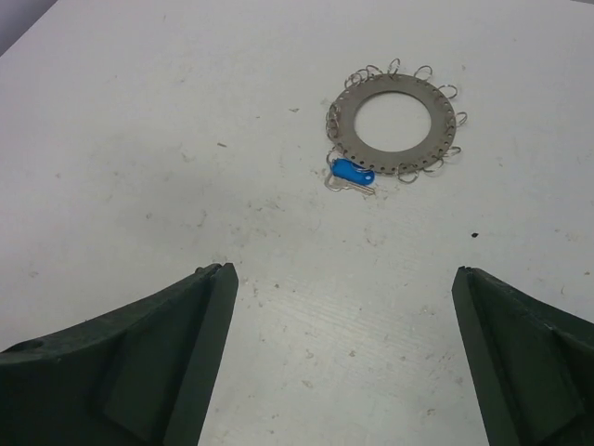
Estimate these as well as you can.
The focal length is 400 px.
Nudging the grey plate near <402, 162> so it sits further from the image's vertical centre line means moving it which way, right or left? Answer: right
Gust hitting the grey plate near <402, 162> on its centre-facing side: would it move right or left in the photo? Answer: right
